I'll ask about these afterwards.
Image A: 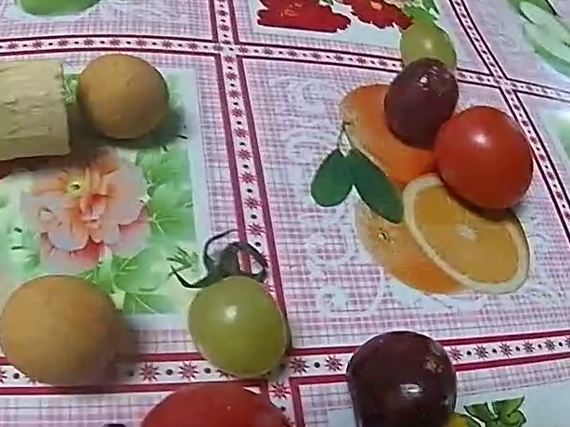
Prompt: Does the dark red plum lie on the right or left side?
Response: Right

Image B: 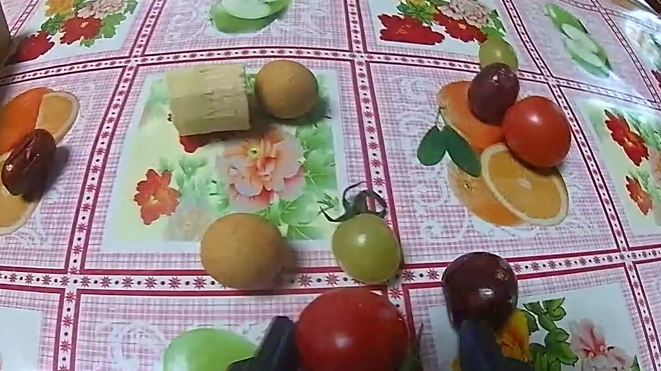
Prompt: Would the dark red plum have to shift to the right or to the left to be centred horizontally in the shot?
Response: Left

